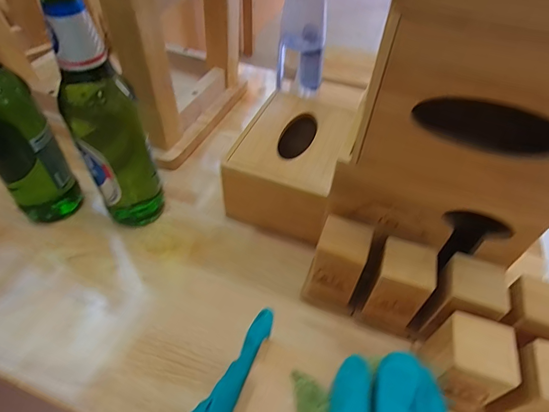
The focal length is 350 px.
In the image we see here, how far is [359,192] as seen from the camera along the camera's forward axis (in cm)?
31.0

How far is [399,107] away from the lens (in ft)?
0.790

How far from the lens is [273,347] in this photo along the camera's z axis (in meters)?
0.215

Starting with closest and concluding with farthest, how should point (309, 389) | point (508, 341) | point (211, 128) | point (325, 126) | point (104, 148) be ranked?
point (309, 389)
point (508, 341)
point (104, 148)
point (325, 126)
point (211, 128)

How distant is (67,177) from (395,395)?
0.386 meters

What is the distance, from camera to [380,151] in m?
0.271

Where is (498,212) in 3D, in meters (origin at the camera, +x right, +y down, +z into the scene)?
(0.174, 0.005, 0.275)

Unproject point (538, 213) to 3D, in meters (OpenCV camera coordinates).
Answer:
(0.193, 0.006, 0.259)

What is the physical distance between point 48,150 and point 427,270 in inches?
15.02

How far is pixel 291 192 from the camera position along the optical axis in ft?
1.188

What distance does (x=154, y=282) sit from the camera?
1.231ft

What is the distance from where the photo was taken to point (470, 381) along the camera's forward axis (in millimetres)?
255

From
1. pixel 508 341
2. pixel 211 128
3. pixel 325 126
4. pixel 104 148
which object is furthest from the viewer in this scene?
pixel 211 128

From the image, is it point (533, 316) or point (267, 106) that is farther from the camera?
point (267, 106)

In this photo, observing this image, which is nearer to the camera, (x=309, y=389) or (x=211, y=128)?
(x=309, y=389)

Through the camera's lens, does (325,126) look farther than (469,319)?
Yes

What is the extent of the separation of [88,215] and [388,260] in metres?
0.350

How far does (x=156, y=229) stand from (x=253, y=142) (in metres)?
0.152

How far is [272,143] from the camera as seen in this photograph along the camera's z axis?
398mm

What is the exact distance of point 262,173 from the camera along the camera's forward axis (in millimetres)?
365

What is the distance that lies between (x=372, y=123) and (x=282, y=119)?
0.188 metres

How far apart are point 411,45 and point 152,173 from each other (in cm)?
29.5

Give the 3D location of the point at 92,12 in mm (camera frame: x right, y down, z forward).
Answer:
(-140, -149, 272)
